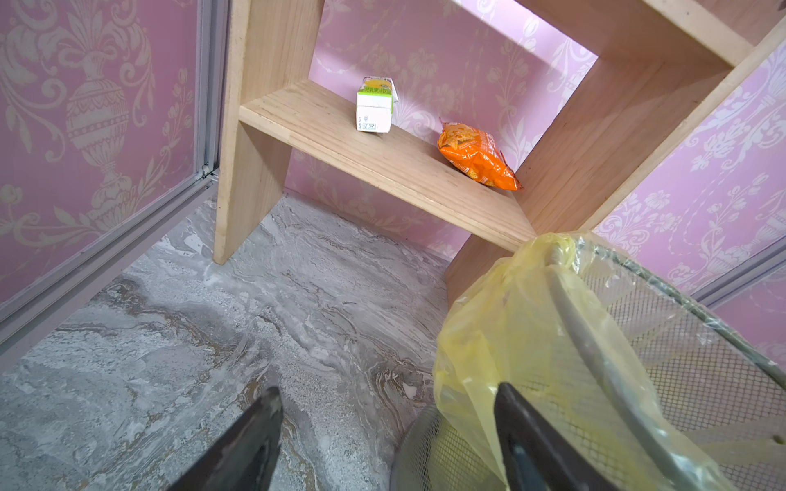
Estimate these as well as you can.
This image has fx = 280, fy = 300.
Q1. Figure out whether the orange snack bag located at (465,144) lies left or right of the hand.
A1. right

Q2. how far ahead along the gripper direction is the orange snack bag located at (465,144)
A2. approximately 0.342 meters

